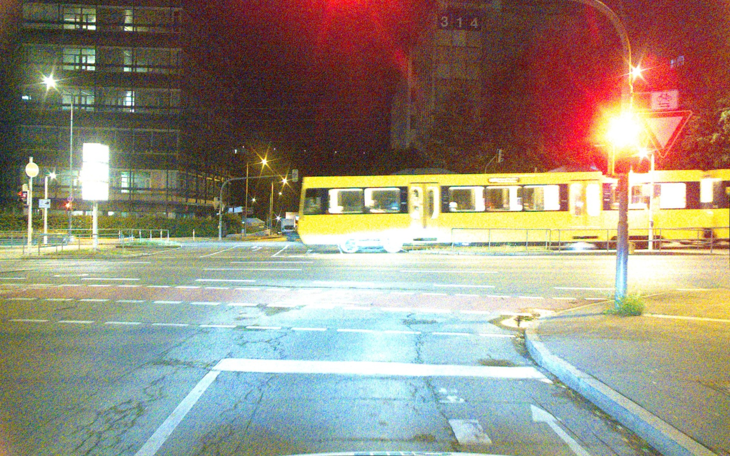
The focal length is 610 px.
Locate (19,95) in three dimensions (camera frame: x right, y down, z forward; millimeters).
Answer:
(-34611, -12065, 60530)

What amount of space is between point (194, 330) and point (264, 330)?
98 centimetres

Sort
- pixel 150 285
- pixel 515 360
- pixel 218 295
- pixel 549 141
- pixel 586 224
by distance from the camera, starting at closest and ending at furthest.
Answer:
1. pixel 515 360
2. pixel 218 295
3. pixel 150 285
4. pixel 586 224
5. pixel 549 141

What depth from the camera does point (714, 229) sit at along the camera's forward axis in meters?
27.4

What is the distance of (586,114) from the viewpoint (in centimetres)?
5195

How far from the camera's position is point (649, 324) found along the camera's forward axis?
30.0 feet

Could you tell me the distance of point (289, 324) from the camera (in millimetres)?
9291

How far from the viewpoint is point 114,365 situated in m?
6.47

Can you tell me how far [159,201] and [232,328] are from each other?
183 ft

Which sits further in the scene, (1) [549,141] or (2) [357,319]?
(1) [549,141]

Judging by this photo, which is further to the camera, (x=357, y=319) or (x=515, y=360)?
(x=357, y=319)

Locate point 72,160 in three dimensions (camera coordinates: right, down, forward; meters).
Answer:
(-29.67, -6.07, 60.98)

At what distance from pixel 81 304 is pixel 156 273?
24.1 ft

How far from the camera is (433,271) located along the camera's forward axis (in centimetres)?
1883

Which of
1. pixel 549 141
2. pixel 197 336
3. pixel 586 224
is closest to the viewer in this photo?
pixel 197 336

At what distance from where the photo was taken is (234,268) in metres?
20.1

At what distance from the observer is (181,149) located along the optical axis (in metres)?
61.3

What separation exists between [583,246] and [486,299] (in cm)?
1977

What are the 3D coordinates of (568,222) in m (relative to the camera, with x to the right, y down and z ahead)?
(8.93, -0.09, 27.75)

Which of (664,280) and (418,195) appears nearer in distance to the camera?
(664,280)

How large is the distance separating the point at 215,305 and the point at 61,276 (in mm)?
8769

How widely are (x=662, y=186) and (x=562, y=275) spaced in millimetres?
11839

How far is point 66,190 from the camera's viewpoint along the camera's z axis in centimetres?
6008
